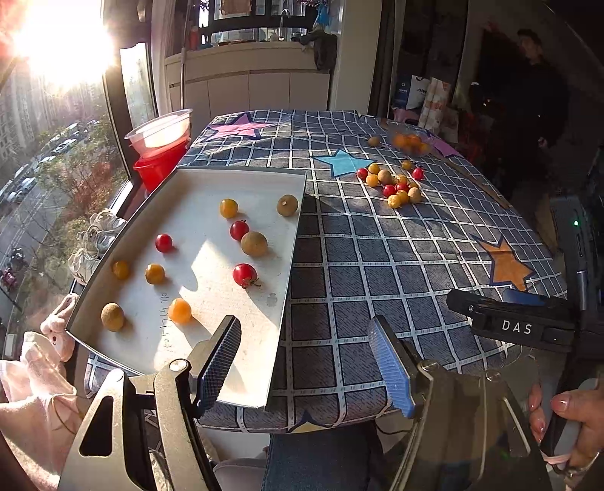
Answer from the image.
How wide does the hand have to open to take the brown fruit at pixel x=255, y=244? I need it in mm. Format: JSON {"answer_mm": 27}
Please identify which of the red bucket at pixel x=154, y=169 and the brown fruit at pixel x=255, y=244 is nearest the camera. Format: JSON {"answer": "brown fruit"}
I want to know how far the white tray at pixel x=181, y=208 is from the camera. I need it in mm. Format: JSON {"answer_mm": 293}
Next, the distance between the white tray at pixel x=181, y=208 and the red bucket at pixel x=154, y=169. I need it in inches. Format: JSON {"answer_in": 38.3}
